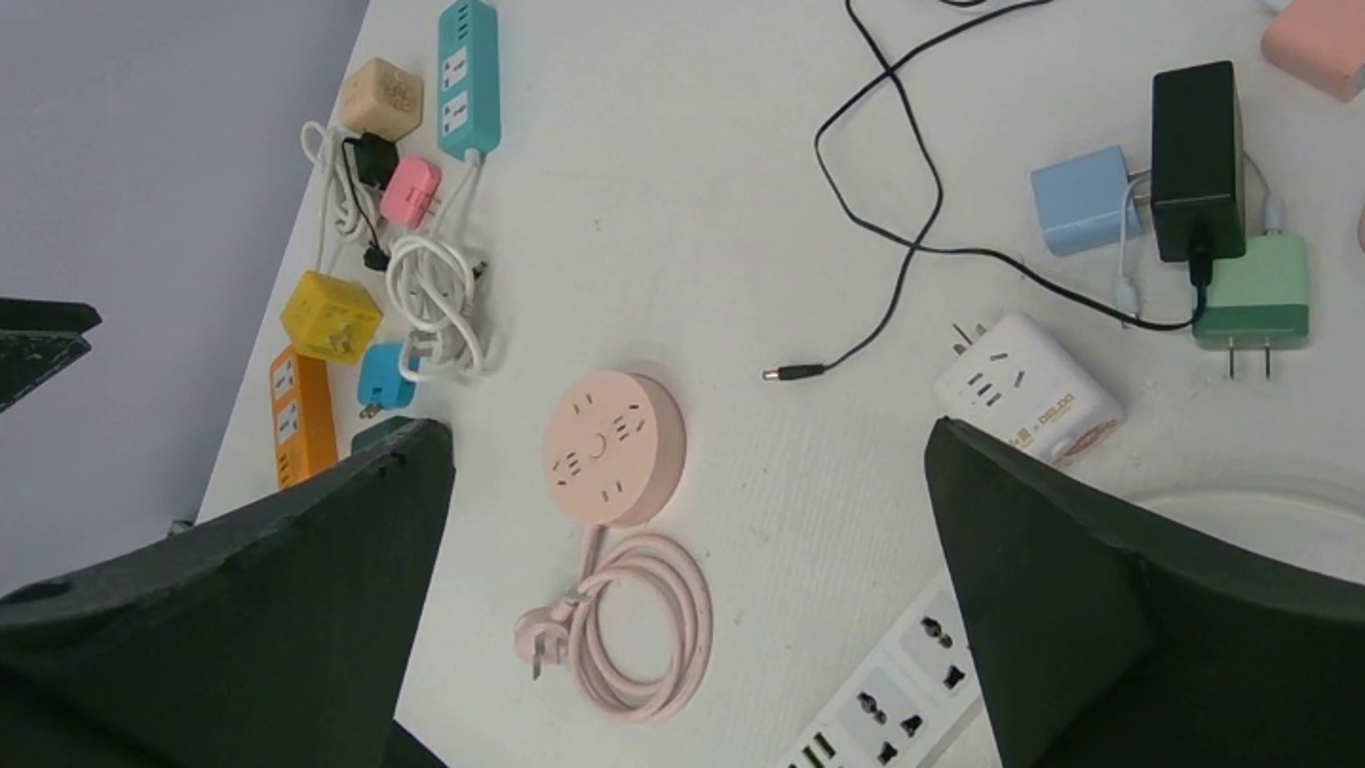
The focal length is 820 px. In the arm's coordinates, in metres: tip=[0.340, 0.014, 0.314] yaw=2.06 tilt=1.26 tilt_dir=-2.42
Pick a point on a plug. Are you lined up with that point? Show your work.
Plug: at (1354, 19)
Going straight down, the gripper lands at: (1064, 529)
Offset right in the image ≈ 0.146 m
Offset up in the image ≈ 0.198 m
Image right, in the arm's axes = (cos(yaw), sin(yaw)) = (cos(2.06), sin(2.06)) = (-0.470, 0.883)
Image up, in the arm's axes = (-sin(yaw), cos(yaw)) = (-0.883, -0.470)
Move = offset right × image right + offset up × image up = 0.146 × (-0.470, 0.883) + 0.198 × (-0.883, -0.470) = (-0.243, 0.036) m
New position = tip + move = (0.340, 0.014) + (-0.243, 0.036) = (0.097, 0.050) m
Length of the move = √((-0.243)² + 0.036²) = 0.246 m
Lined up (within 0.02 m)? 0.246 ≥ 0.02, so no
